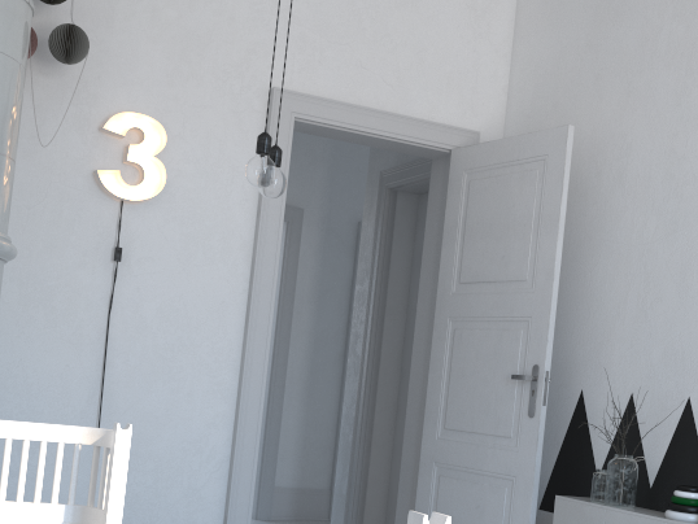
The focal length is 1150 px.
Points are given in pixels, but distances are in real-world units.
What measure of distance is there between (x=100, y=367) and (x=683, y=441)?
7.37 feet

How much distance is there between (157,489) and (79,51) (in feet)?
5.70

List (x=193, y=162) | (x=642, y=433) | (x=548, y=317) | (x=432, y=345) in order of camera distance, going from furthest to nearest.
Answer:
(x=432, y=345) → (x=193, y=162) → (x=548, y=317) → (x=642, y=433)

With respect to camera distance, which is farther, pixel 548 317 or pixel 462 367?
pixel 462 367

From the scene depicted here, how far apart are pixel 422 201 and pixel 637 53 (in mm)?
2001

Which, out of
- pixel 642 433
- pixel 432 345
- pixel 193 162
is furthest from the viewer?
pixel 432 345

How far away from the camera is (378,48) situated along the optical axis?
203 inches

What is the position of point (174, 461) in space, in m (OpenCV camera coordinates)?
(-0.71, 0.81, 4.66)

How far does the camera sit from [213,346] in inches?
188

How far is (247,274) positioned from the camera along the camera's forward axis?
4844mm

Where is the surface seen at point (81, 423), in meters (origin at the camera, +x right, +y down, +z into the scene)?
(-1.06, 0.64, 4.52)

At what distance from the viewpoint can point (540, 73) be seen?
204 inches

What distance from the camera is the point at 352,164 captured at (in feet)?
27.6

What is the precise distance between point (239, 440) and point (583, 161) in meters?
1.82

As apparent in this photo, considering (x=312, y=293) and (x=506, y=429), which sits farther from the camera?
(x=312, y=293)

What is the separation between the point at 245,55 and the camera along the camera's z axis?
16.1 ft

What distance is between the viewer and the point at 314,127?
505cm

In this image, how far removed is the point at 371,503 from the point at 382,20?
2.57 m

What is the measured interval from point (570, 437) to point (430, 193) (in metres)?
1.43

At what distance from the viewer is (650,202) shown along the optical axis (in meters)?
4.31

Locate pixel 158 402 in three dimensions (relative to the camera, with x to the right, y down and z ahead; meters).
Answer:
(-0.77, 0.57, 4.66)

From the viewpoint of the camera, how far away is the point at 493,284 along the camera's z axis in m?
4.81

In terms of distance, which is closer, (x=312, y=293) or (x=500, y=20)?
(x=500, y=20)
